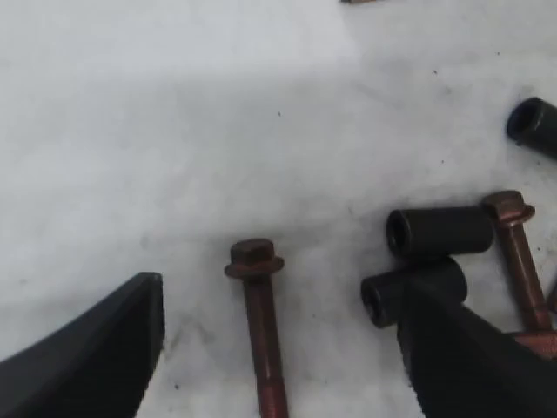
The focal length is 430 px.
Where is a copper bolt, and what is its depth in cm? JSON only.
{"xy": [260, 334], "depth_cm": 14.5}
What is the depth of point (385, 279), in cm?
14.8
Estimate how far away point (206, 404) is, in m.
0.15
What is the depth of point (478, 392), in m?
0.08
